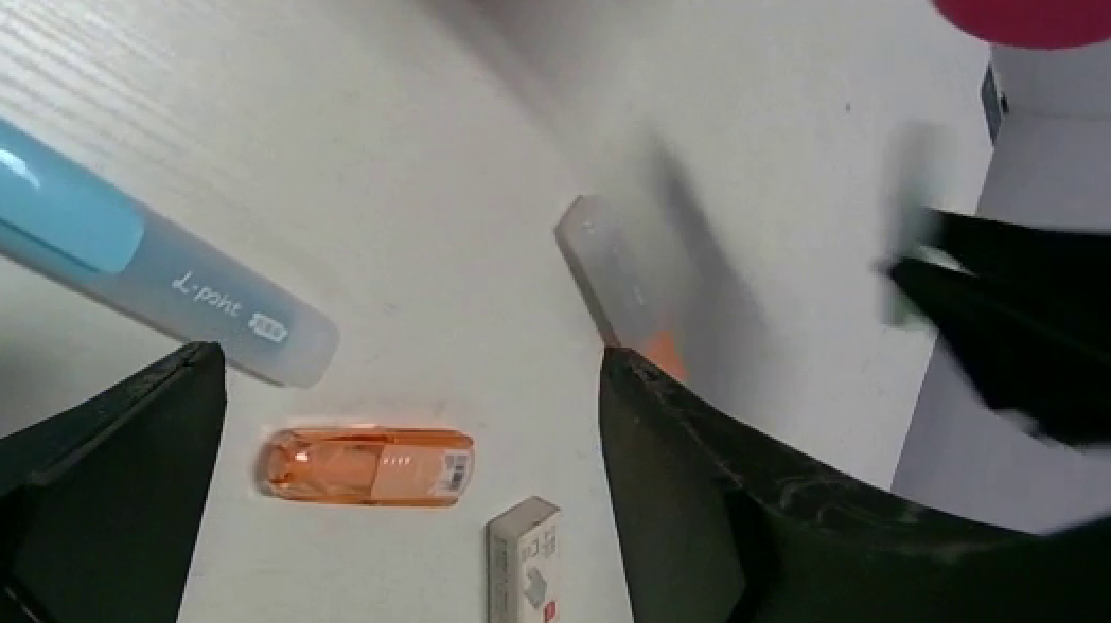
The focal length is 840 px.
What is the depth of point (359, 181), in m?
0.258
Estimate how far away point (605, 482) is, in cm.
39.8
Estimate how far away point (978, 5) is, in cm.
21.0
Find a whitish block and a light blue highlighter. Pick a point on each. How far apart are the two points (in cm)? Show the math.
Whitish block: pixel (522, 568), depth ≈ 33.1 cm
Light blue highlighter: pixel (117, 248), depth ≈ 18.9 cm
Offset across the image ≈ 16.3 cm
Depth offset = 33.1 - 18.9 = 14.2 cm
Total distance = √(offset across the image² + depth offset²) = √(16.3² + 14.2²) = 21.6 cm
